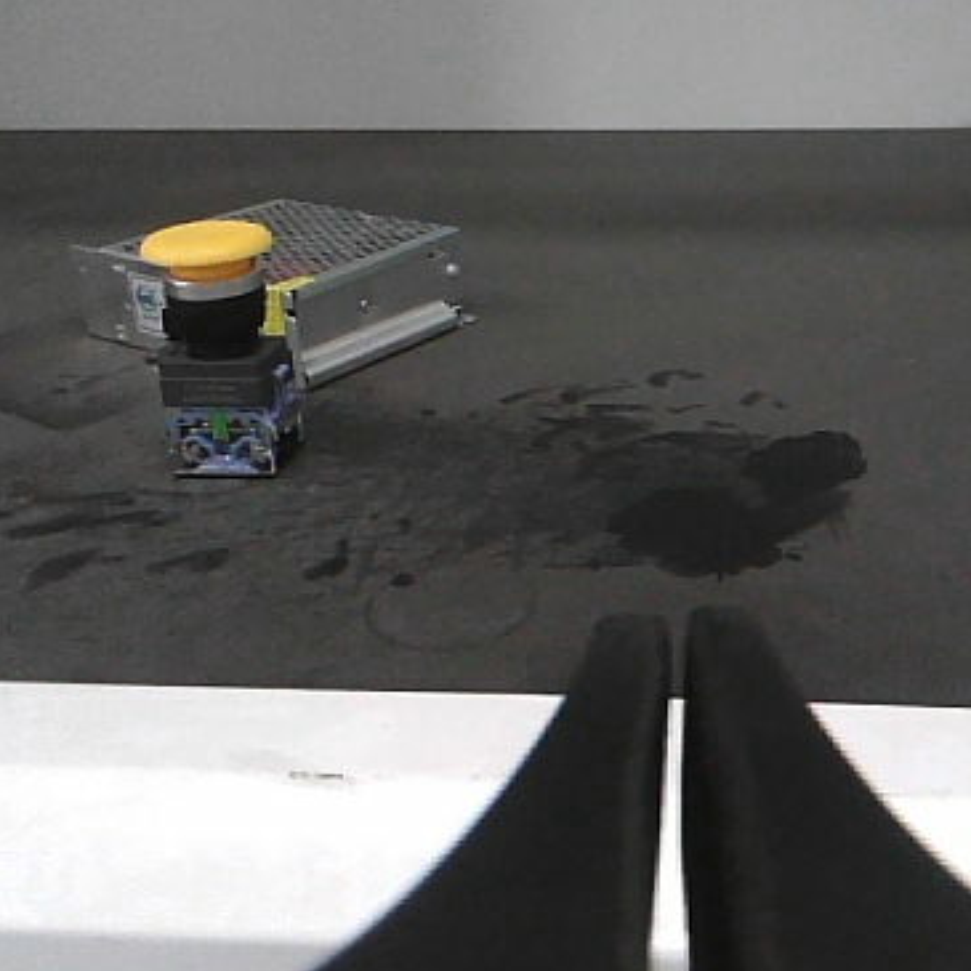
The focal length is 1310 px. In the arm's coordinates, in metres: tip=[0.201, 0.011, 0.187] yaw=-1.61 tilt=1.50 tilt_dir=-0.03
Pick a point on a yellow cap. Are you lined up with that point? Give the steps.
Yellow cap: at (208, 248)
Where the gripper would land if lowered vertically: below the image
Error right in the image ~ -0.138 m
Error up in the image ~ 0.280 m
Image right, in the arm's axes = (cos(yaw), sin(yaw)) = (cos(-1.61), sin(-1.61)) = (-0.039, -0.999)
Image up, in the arm's axes = (-sin(yaw), cos(yaw)) = (0.999, -0.039)
Move = error right * image right + error up * image up = -0.138 * (-0.039, -0.999) + 0.280 * (0.999, -0.039) = (0.285, 0.127) m
Goal = tip + move = (0.201, 0.011) + (0.285, 0.127) = (0.486, 0.138) m
Length of the move = sqrt(0.285**2 + 0.127**2) = 0.312 m
Lined up (within 0.02 m)? 0.312 >= 0.02, so no
